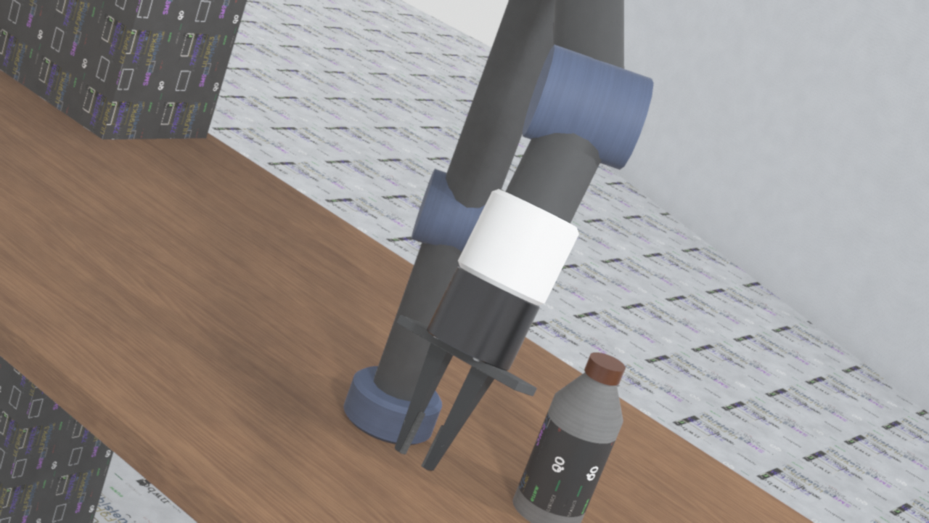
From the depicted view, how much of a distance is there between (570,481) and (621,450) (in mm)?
210

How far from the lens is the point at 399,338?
1276 millimetres

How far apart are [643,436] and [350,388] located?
320 mm

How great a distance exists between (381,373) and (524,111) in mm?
254

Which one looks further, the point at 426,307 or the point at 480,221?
the point at 426,307

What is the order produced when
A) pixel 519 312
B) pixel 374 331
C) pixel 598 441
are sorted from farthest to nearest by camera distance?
pixel 374 331 > pixel 598 441 > pixel 519 312

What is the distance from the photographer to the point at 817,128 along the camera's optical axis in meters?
4.684

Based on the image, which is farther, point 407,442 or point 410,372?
point 410,372

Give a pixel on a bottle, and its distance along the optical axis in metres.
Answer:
(573, 445), 1.218 metres

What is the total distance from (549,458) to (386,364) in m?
0.159

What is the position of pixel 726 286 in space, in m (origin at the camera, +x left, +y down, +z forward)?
(-0.787, 0.075, 4.677)

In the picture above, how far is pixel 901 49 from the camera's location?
4.445 meters

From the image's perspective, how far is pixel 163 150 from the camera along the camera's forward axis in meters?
1.757

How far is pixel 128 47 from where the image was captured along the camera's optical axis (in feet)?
5.539

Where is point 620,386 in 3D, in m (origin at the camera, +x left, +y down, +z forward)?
(-0.366, 0.293, 3.671)

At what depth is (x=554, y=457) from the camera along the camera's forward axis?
122.6cm

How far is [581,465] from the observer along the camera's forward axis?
4.013 ft

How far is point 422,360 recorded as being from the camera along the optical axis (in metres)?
1.277
